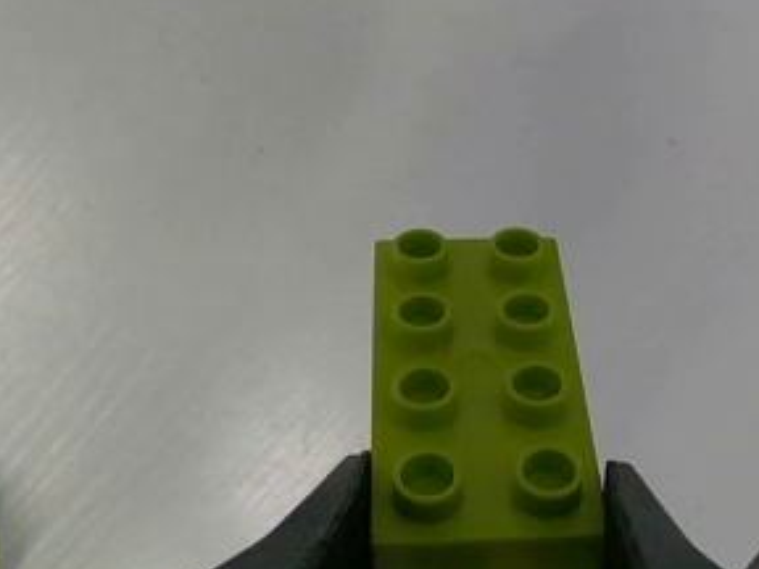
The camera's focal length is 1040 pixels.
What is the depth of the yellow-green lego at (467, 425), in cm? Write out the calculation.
True span ≈ 3.1 cm
Edges: (372, 425), (589, 425)
Apparent span = 589 − 372 = 217 px
Distance from the camera = focal length × true span / apparent span = 1040 × 3.1 / 217 = 14.9 cm
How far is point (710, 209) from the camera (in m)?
0.371
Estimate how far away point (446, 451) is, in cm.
14.4
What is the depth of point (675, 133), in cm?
36.2
